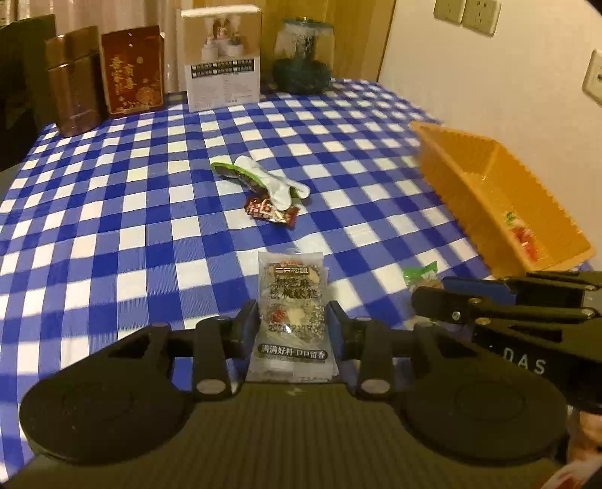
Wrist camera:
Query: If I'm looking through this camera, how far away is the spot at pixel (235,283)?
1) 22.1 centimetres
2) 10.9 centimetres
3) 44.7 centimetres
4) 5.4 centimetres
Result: 1
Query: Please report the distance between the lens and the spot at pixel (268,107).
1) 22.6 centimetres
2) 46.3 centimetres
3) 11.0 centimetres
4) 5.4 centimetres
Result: 2
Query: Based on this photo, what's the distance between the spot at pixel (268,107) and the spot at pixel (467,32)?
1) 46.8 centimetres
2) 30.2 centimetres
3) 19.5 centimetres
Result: 1
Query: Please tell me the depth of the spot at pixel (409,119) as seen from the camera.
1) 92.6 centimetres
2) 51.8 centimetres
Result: 2
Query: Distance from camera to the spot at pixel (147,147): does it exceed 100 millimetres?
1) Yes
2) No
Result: 1
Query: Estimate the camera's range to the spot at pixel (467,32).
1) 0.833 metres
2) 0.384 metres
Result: 2
